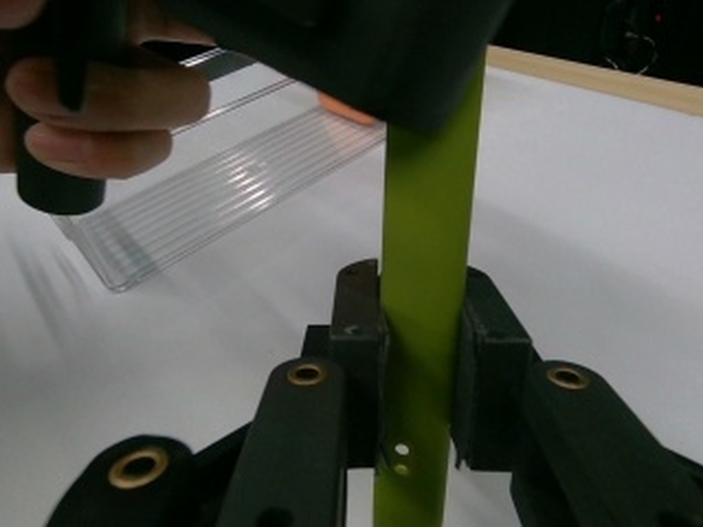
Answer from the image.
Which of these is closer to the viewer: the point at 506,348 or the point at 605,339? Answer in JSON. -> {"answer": "point at 506,348"}
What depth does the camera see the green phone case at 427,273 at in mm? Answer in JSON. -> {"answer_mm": 82}
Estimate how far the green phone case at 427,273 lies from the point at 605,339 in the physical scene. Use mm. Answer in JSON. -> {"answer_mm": 162}
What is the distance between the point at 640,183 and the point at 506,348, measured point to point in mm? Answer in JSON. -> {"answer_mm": 265}
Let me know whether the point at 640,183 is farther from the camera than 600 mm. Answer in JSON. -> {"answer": false}
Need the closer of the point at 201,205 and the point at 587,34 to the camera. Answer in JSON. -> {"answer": "point at 201,205"}
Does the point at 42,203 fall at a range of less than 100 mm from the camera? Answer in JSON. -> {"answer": false}
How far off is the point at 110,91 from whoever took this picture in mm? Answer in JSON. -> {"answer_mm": 142}
